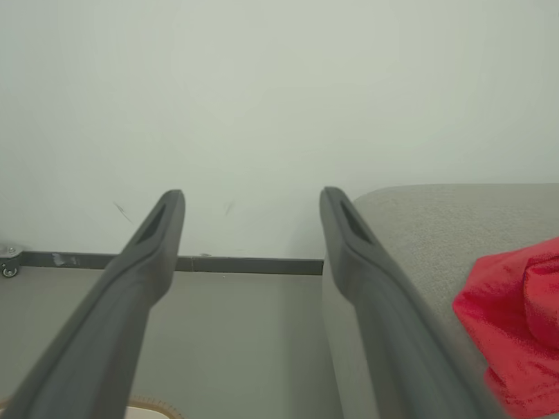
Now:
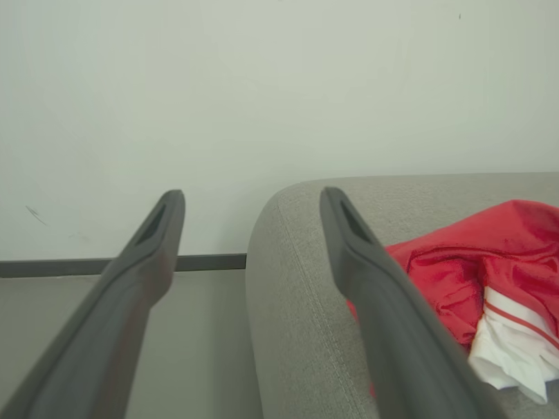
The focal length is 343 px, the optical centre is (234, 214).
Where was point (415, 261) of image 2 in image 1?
[531, 269]
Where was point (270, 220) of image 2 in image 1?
hidden
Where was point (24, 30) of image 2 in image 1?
[124, 44]
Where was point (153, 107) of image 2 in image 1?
[235, 114]
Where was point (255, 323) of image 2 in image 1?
[335, 328]
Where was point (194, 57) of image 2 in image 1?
[278, 64]
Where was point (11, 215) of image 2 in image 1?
[101, 212]
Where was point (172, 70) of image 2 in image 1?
[255, 78]
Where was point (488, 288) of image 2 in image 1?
out of view
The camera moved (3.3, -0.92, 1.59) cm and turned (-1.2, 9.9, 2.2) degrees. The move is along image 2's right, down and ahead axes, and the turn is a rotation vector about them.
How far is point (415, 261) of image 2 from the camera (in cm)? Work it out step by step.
In image 1: (531, 269)
Lens distortion: too large to triangulate
Depth by eye ≈ 25.6 cm
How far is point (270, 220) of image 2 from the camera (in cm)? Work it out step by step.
In image 1: hidden, so can't triangulate
Depth by eye ≈ 52.0 cm
